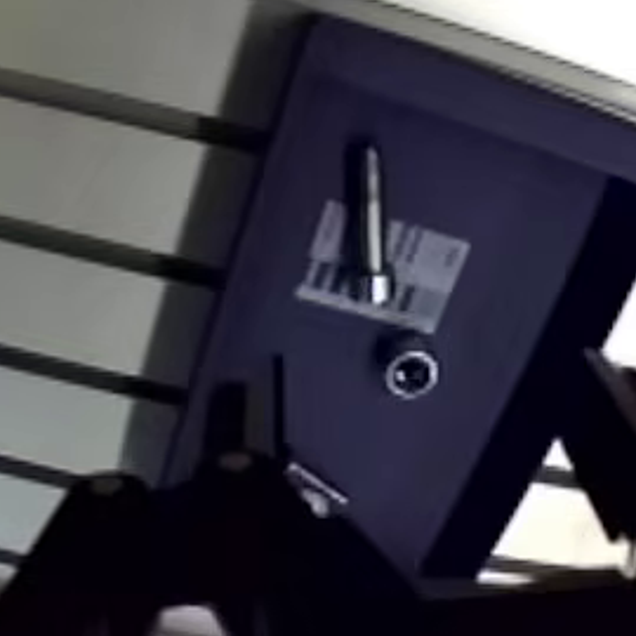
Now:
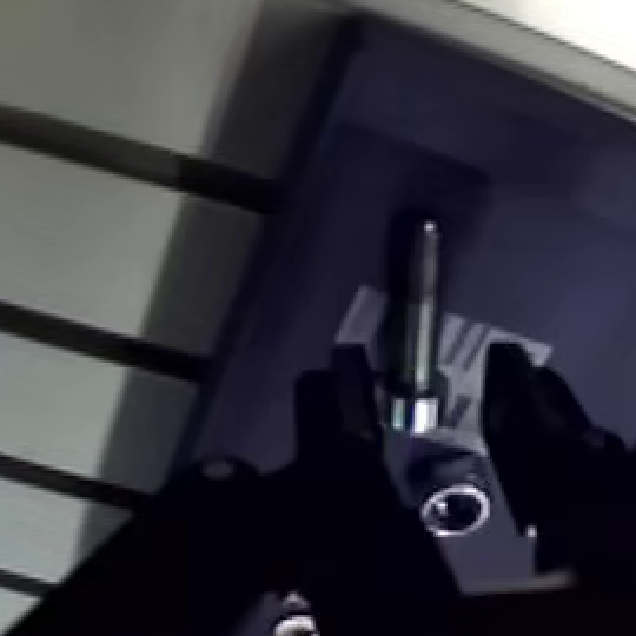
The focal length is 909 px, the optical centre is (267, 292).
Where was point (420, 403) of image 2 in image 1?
[377, 279]
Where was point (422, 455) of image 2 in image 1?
[382, 336]
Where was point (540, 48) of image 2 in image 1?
[440, 31]
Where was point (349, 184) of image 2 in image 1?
[316, 127]
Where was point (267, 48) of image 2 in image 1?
[257, 39]
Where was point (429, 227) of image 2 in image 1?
[371, 151]
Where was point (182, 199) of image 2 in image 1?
[204, 148]
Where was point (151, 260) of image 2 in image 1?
[182, 193]
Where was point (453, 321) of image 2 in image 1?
[395, 225]
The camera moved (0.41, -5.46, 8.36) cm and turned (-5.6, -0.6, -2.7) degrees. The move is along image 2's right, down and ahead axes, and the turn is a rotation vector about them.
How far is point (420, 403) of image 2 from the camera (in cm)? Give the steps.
In image 1: (377, 279)
Lens distortion: small
Corrected for the turn = (377, 279) rotated by (5.6, 0.6, 2.7) degrees = (390, 195)
Shift in y = 195 - 403 = -208 px
Pixels from centre = 195 - 292 = -97 px
Depth = (focal length * move down - pixels from centre * move ahead) / shift = (909 * (-5.46) - (-97) * 8.36) / (-208) = (-4963.14 - (-810.92)) / (-208) = -4152.22 / (-208) = 20.0 cm
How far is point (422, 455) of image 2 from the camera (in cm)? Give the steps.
In image 1: (382, 336)
Lens distortion: small
Corrected for the turn = (382, 336) rotated by (5.6, 0.6, 2.7) degrees = (392, 253)
Shift in y = 253 - 455 = -202 px
Pixels from centre = 253 - 292 = -39 px
Depth = (focal length * move down - pixels from centre * move ahead) / shift = (909 * (-5.46) - (-39) * 8.36) / (-202) = (-4963.14 - (-326.04)) / (-202) = -4637.1 / (-202) = 23.0 cm
